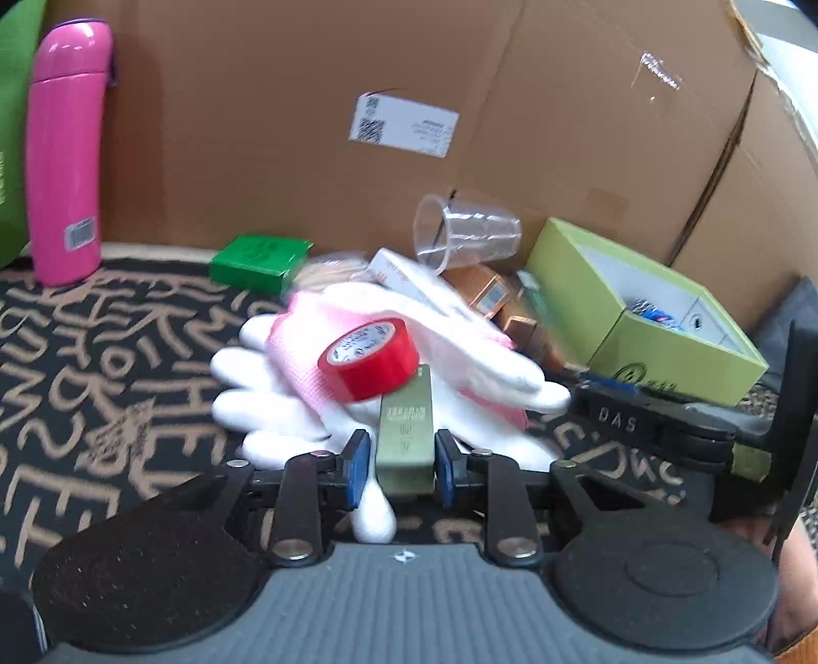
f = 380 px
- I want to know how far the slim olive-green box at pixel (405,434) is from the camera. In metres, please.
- about 0.130 m
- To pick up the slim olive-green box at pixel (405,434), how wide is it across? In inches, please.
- about 0.8 in
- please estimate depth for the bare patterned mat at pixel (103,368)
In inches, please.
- about 5.8 in
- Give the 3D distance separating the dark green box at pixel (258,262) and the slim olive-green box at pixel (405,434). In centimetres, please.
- about 17.0 cm
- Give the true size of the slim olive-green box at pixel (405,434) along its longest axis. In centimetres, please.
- about 4.3 cm
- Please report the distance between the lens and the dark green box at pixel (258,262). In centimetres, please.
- about 23.8 cm
